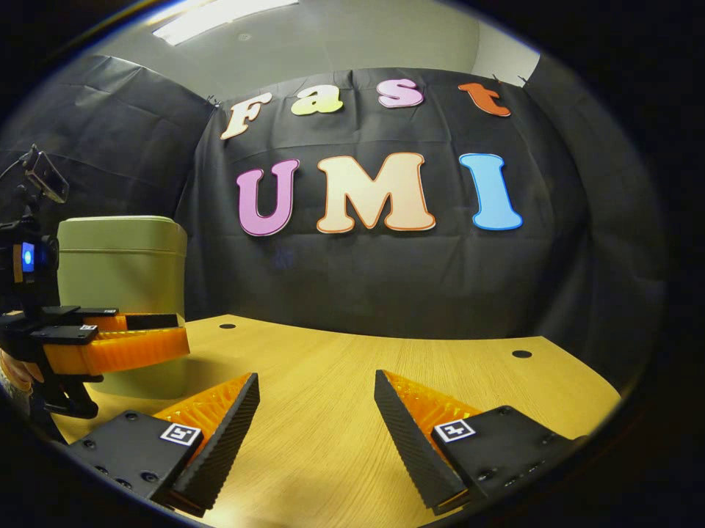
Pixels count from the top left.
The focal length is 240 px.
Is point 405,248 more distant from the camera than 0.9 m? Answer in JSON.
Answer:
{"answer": false}
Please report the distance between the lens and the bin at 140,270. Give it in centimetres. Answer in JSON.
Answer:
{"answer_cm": 19.6}
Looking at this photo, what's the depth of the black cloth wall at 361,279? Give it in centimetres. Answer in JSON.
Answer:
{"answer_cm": 71.1}
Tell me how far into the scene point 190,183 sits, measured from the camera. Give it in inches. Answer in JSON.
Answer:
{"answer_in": 35.9}
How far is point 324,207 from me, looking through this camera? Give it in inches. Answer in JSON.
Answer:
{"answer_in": 29.6}
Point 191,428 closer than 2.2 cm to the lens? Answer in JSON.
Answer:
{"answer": false}
